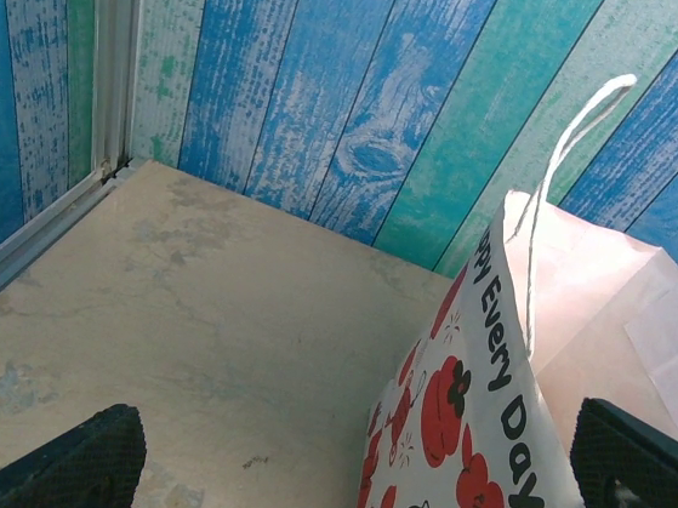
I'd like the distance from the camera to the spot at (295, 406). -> roughly 42.9 cm
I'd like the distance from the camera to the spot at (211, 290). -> roughly 49.8 cm
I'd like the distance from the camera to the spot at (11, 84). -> roughly 43.2 cm
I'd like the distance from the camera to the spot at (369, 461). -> roughly 35.8 cm
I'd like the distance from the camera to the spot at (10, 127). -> roughly 45.2 cm
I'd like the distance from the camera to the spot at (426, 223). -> roughly 63.5 cm
